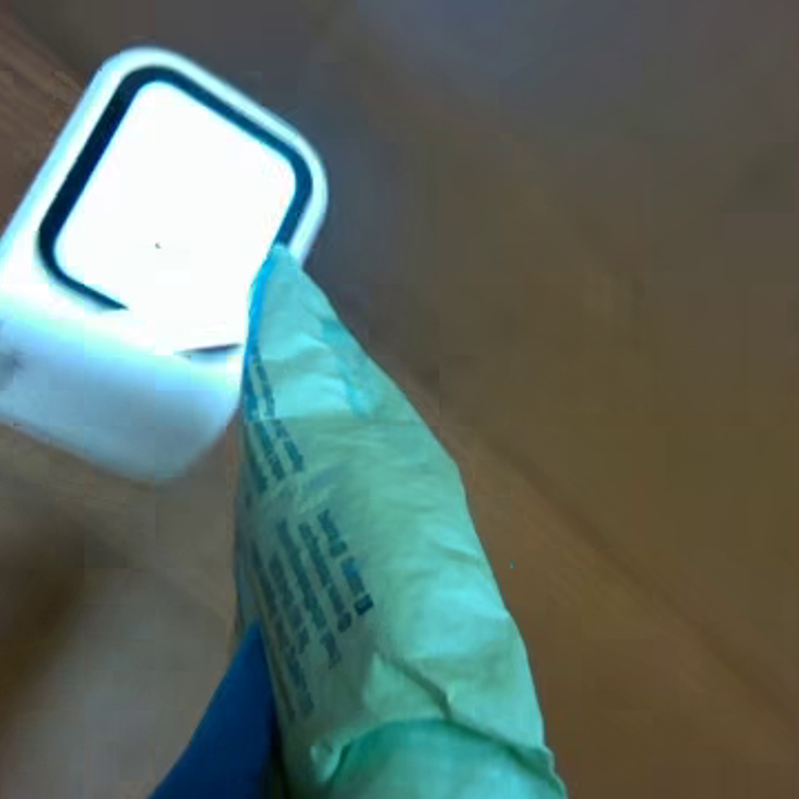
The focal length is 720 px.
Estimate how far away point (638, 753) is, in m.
0.35
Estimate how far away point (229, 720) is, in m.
0.07
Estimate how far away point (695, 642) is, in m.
0.41
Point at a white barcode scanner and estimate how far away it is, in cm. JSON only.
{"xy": [94, 356], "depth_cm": 23.0}
